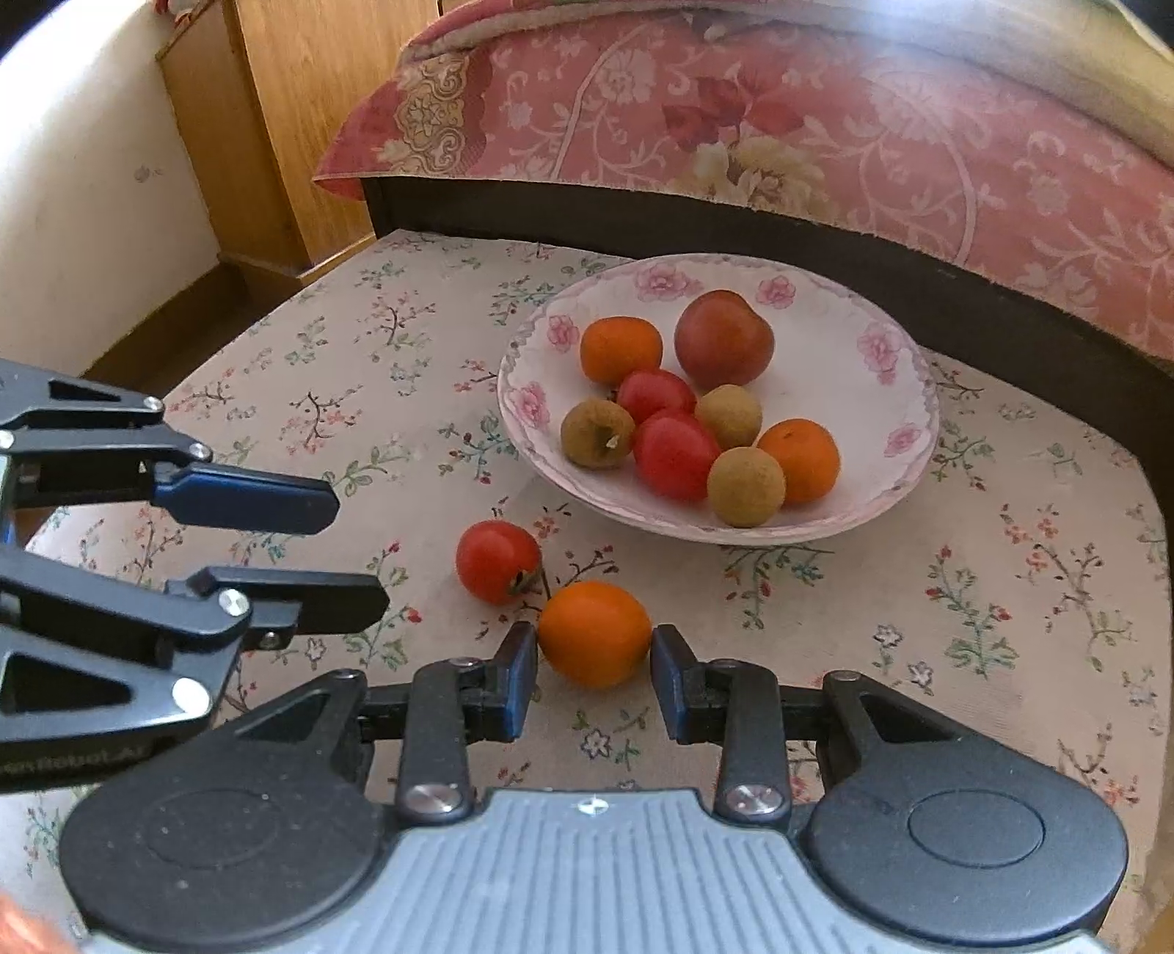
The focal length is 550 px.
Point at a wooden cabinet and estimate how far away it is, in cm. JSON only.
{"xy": [294, 111], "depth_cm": 53.9}
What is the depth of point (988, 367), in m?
0.229
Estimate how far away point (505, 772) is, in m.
0.153
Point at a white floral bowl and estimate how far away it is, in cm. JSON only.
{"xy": [881, 353], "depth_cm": 21.8}
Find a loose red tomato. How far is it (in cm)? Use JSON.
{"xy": [497, 562], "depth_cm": 17.6}
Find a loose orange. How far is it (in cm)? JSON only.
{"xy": [595, 633], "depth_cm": 13.6}
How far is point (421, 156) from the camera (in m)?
0.344
